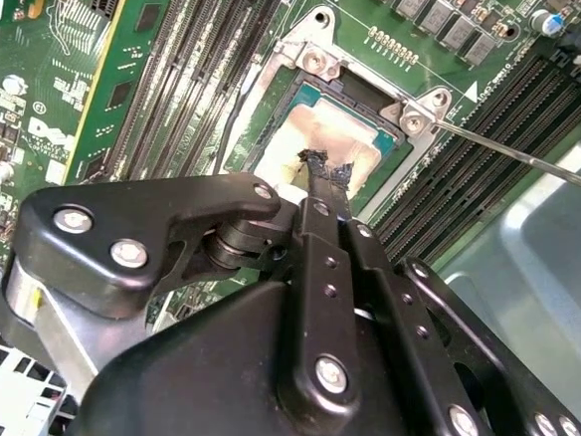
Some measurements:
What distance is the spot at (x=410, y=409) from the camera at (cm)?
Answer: 7.1
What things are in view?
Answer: Black gripper, green circuit board, processor in a socket, memory slots, metal levers
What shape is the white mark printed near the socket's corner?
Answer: It is a triangle.
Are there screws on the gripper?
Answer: Yes, several silver screws are visible on the gripper.
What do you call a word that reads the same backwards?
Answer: A palindrome
